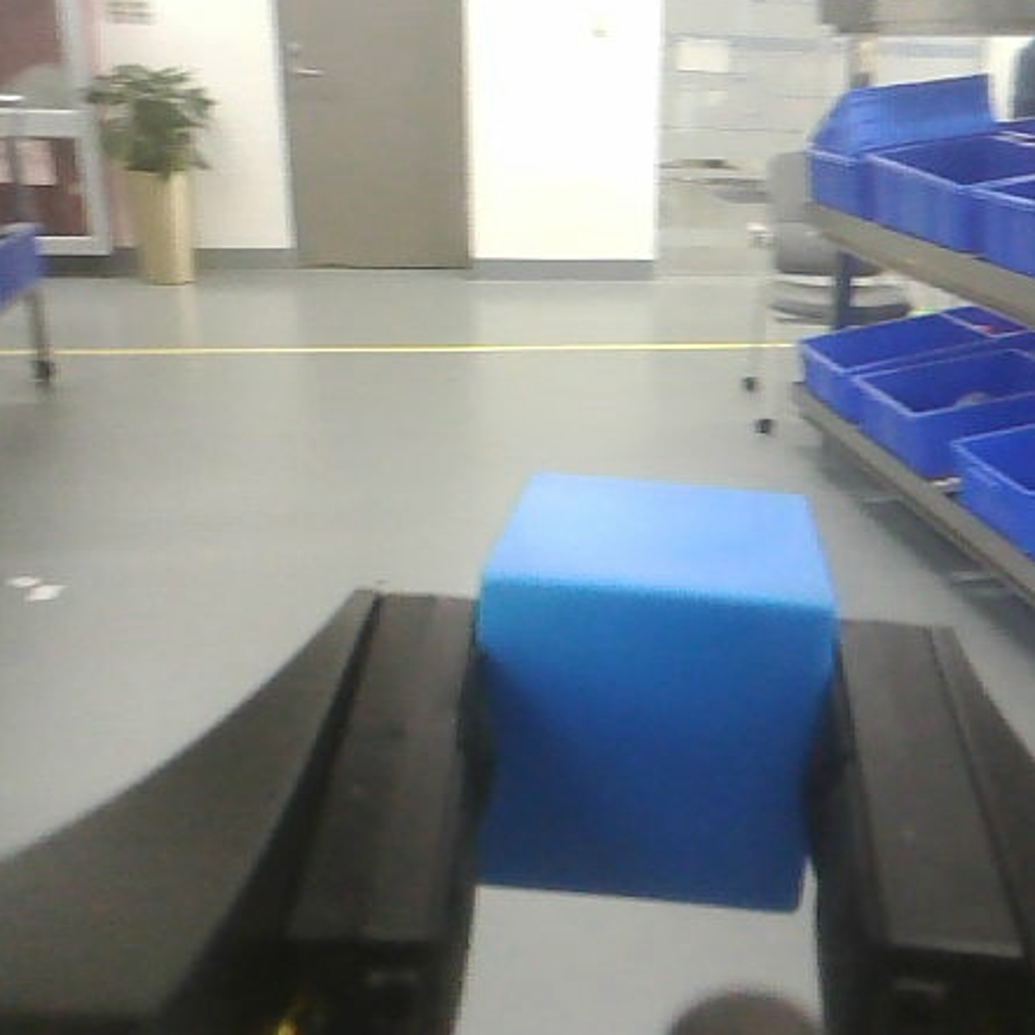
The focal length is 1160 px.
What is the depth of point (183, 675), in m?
2.13
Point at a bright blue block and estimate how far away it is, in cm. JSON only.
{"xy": [656, 621], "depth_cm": 10.3}
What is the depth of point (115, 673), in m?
2.13
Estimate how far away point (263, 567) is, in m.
2.55
